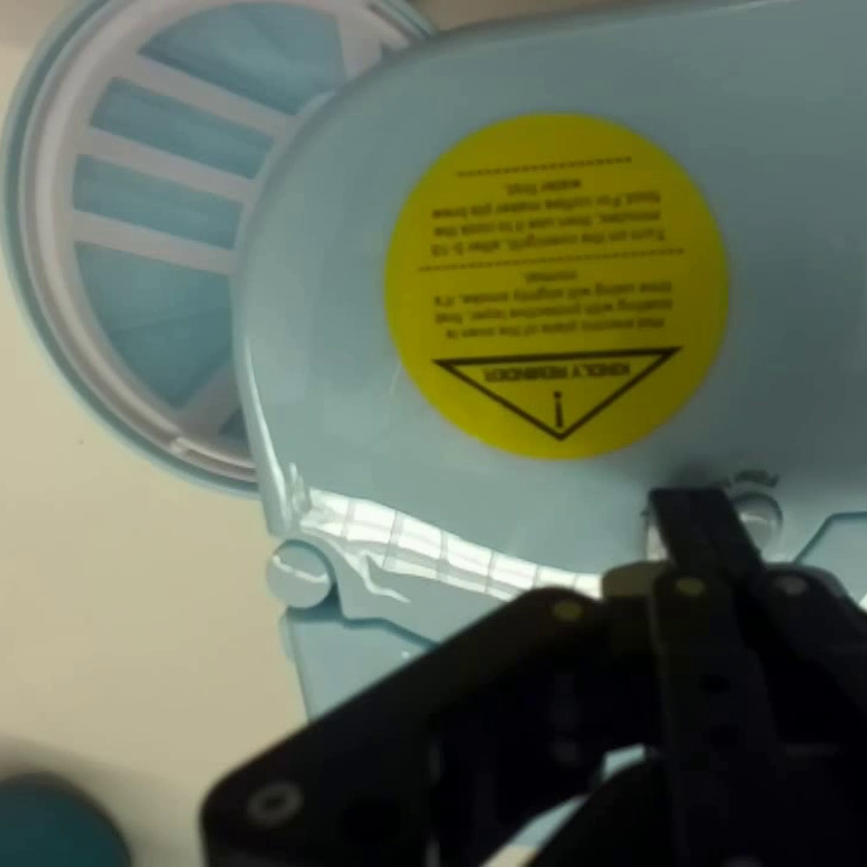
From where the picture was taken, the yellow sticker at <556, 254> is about 6 inches away.
